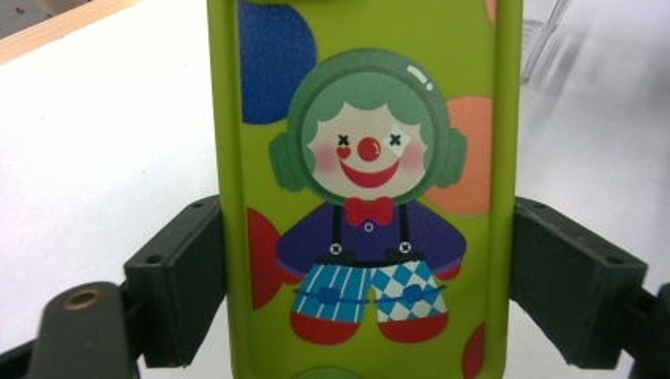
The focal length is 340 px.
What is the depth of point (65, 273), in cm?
17.2
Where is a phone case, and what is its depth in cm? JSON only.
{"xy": [365, 86], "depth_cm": 7.3}
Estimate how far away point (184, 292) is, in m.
0.06
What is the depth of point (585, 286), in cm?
6.0
